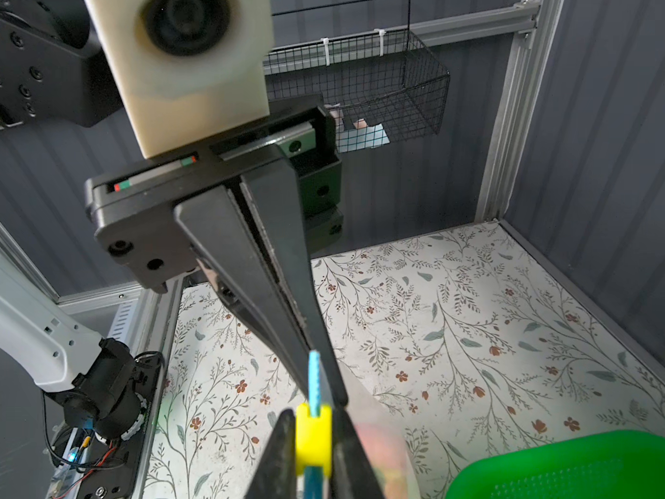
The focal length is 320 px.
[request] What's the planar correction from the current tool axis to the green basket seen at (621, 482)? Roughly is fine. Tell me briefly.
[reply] It's 12 inches to the right and 10 inches down.
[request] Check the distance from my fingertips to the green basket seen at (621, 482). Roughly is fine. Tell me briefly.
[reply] It measures 16 inches.
